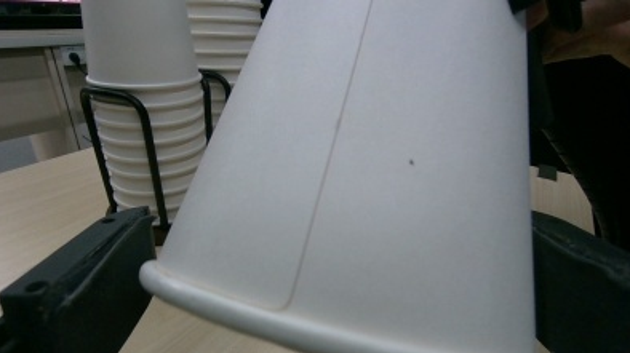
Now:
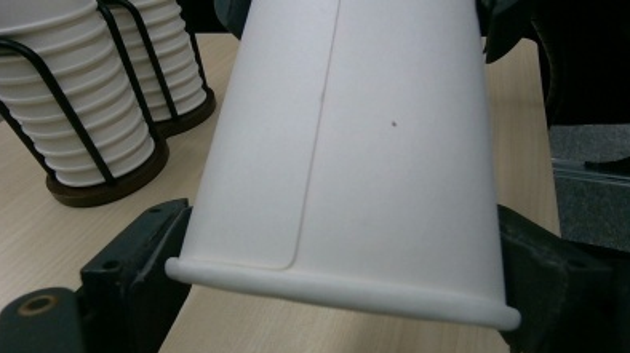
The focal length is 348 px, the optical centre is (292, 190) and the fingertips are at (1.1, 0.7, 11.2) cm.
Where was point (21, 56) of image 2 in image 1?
[132, 107]
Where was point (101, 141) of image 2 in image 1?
[168, 189]
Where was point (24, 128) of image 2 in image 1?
[108, 163]
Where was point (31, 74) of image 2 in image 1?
[133, 122]
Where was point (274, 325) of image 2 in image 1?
out of view
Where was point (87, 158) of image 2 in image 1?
[151, 201]
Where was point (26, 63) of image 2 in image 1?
[133, 112]
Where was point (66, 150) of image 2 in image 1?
[136, 190]
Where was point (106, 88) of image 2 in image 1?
[187, 145]
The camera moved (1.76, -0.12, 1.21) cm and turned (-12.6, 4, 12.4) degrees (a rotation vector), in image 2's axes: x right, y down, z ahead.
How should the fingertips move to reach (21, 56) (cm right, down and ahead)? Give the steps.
In image 1: (132, 107)
Lens distortion: small
With the camera's turn undone = (132, 107) rotated by (12.6, -4, -12.4) degrees = (64, 61)
Shift in x = 64 - 21 = 43 px
Pixels from centre = 64 - 292 = -228 px
Depth = (focal length * move right - pixels from centre * move ahead) / shift = (348 * 1.76 - (-228) * 1.21) / 43 = (612.48 - (-275.88)) / 43 = 888.36 / 43 = 20.7 cm
Right of the camera ~ -16.3 cm
Down from the camera ~ -8.1 cm
From the fingertips = (right, down, depth) - fingertips = (-16.3, -8.1, 20.7) - (1.1, 0.7, 11.2) = (-17.4, -8.8, 9.5) cm
Is that point where the fingertips would close? no
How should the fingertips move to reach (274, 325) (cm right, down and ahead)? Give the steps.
In image 1: out of view, so can't triangulate
Depth ~ 18.2 cm
Right of the camera = (x - centre x) * depth / focal length = (274 - 292) * 18.2 / 348 = -0.9 cm
Down from the camera = (y - centre y) * depth / focal length = (325 - 190) * 18.2 / 348 = 7.1 cm
From the fingertips = (right, down, depth) - fingertips = (-0.9, 7.1, 18.2) - (1.1, 0.7, 11.2) = (-2.0, 6.4, 7.0) cm
Is that point where the fingertips would close? no
